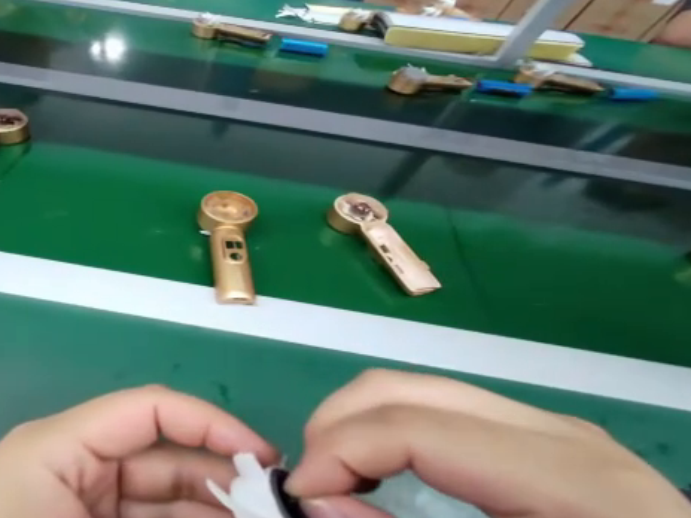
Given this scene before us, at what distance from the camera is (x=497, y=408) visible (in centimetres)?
15.2

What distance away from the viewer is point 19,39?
932mm

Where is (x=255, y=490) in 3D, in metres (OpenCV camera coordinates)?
(-0.024, 0.083, 0.132)

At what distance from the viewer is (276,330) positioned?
11.71 inches

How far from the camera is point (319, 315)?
1.046ft

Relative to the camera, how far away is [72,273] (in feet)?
0.880

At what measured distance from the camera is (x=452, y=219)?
489 mm

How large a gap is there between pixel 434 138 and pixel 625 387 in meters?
0.415

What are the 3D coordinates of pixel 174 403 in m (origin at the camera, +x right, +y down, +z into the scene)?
(-0.051, 0.061, 0.141)

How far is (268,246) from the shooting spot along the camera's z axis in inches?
15.25

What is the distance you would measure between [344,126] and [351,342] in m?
0.410

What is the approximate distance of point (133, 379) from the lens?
24.6 cm

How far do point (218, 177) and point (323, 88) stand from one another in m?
1.657

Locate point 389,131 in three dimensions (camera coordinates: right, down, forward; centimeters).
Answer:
(4.9, -20.8, 62.1)

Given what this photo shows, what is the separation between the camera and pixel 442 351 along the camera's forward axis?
32.7 centimetres
